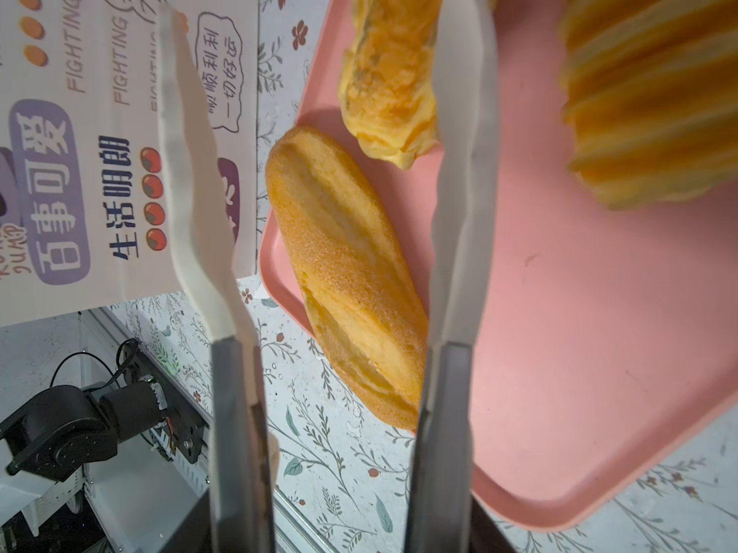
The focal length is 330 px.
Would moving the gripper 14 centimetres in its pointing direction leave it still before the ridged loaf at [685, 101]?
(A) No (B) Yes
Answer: A
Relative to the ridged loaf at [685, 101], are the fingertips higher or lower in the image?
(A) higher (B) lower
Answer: B
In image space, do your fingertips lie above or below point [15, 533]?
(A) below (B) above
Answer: B
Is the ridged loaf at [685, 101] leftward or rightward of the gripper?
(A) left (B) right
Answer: B
